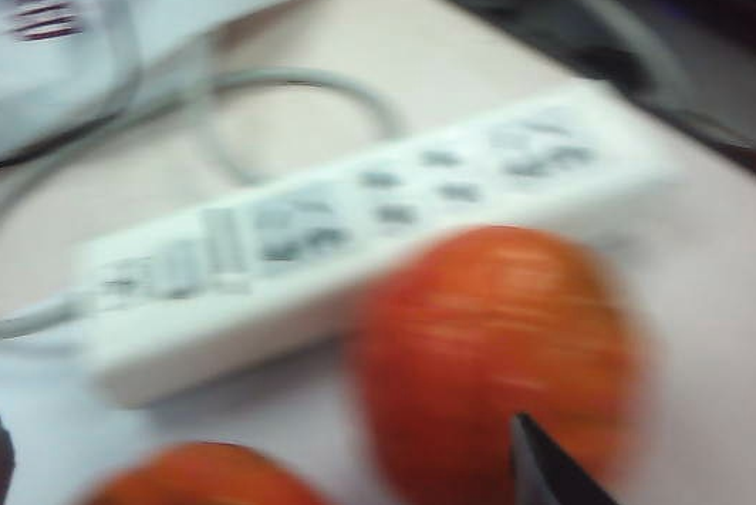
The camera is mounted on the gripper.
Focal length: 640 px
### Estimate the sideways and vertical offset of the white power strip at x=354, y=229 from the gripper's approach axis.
Right by 1.9cm, then down by 4.7cm.

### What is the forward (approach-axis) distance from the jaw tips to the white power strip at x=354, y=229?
11.0cm.

